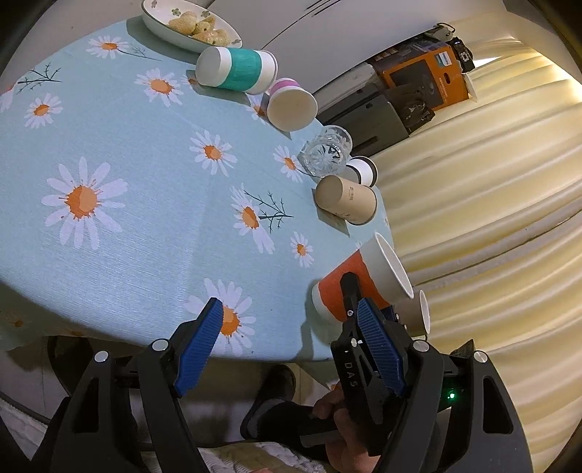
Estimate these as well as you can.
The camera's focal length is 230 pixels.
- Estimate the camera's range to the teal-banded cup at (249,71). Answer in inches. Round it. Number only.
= 9
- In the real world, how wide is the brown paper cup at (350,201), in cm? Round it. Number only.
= 6
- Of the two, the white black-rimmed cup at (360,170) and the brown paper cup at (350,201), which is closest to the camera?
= brown paper cup
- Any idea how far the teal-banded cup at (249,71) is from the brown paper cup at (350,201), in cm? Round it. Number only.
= 22
